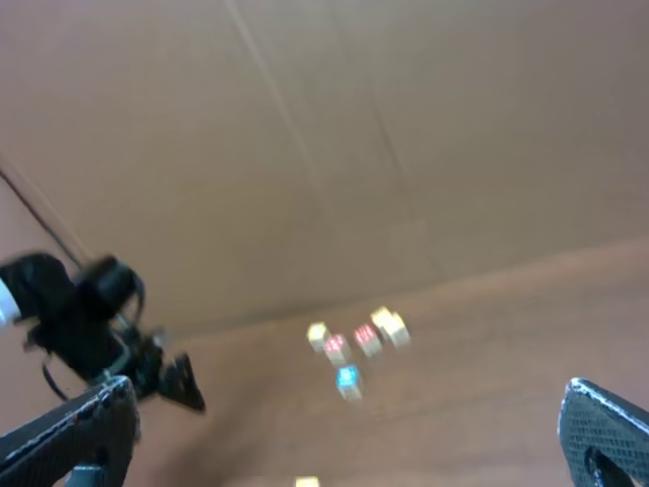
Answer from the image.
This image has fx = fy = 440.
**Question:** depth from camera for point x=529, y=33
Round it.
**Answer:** Somewhere near 56 cm.

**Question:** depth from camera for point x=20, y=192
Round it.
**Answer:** Somewhere near 101 cm.

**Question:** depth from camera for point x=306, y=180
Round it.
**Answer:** Somewhere near 78 cm.

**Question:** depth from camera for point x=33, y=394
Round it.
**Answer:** Somewhere near 92 cm.

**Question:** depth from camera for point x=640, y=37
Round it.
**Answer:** Somewhere near 53 cm.

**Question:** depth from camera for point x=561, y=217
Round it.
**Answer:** Somewhere near 68 cm.

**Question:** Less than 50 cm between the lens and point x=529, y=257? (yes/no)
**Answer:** No

